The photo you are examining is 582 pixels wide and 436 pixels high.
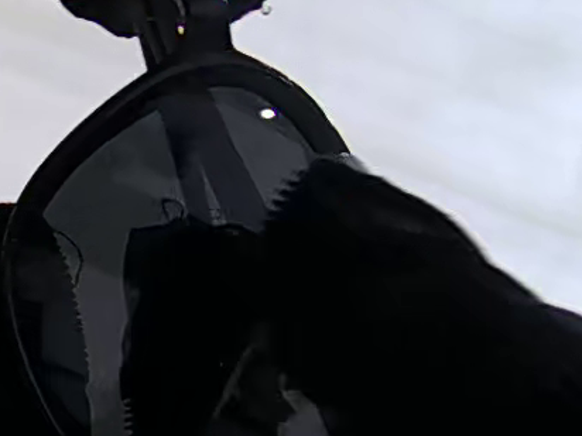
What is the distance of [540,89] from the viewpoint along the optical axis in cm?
97.9

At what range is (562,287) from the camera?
813 mm

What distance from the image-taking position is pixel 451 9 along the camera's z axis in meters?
0.990

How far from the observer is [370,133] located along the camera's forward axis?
0.807 m

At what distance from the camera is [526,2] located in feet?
3.514

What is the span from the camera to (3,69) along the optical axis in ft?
2.065

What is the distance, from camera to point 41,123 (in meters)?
0.619

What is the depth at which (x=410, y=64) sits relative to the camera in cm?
89.7

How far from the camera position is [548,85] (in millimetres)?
991

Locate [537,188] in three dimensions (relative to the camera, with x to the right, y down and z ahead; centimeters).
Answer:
(23.3, -2.3, 87.9)
